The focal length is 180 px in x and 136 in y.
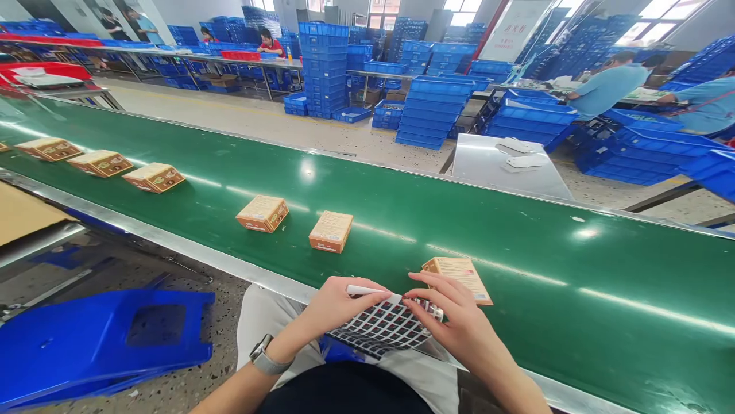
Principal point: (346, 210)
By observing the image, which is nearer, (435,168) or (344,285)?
(344,285)

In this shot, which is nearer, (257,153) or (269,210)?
(269,210)

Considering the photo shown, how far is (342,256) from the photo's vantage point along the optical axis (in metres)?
0.432

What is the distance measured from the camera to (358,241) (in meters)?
0.468

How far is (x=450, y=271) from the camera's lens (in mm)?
345

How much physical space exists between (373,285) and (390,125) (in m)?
3.176

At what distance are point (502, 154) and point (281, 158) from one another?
106.3 centimetres

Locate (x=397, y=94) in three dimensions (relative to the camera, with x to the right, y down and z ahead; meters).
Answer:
(0.818, -2.476, 2.945)

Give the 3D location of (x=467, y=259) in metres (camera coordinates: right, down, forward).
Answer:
(0.239, 0.127, 0.362)

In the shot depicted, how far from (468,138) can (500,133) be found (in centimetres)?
164.0

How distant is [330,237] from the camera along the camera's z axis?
393 millimetres

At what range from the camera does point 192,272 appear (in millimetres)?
1145

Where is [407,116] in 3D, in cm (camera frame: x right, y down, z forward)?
(67.1, -137.8, 203.3)

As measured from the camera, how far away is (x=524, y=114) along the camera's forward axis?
178.4cm

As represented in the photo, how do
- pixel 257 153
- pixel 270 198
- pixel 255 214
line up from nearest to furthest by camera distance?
pixel 255 214
pixel 270 198
pixel 257 153

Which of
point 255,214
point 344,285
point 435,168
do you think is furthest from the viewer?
point 435,168

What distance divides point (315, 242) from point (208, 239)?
28.8 centimetres

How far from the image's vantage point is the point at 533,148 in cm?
91.1

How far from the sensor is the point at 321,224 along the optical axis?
16.19 inches

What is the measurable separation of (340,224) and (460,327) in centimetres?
28.5

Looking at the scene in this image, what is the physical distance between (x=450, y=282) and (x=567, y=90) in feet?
12.432

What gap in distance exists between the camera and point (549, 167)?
2.629 ft
